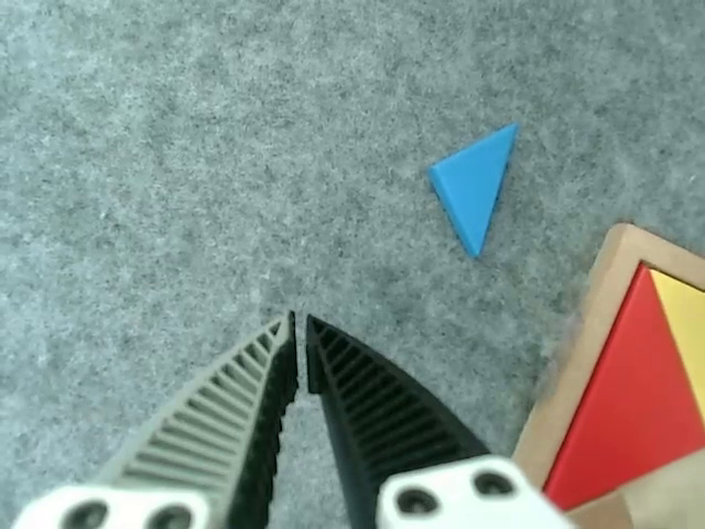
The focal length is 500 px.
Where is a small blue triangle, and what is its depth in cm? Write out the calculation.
Position in the image: (476, 197)
Edges: (428, 170), (499, 191)
Span in pixels = sqrt((499 - 428)**2 + (191 - 170)**2) = 74 px
Actual span ~ 2.5 cm
Distance from the camera = focal length * actual span / span in pixels = 500 * 2.5 / 74 = 16.9 cm
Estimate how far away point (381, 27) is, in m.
0.18
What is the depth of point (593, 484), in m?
0.17
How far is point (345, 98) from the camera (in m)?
0.18
